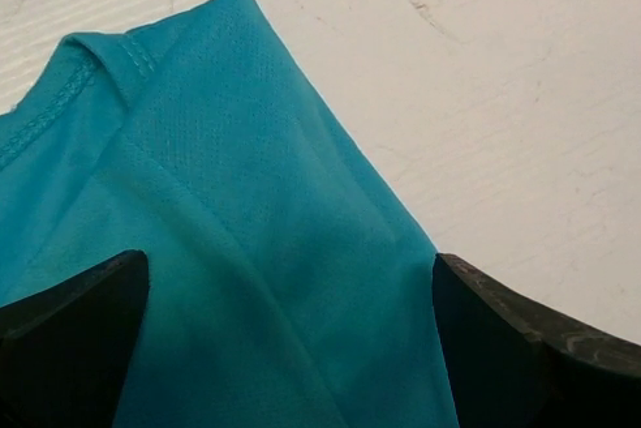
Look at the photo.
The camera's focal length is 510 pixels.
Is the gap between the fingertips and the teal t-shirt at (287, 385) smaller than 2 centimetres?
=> no
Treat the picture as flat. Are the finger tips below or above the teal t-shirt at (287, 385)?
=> above
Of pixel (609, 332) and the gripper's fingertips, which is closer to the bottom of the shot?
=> pixel (609, 332)
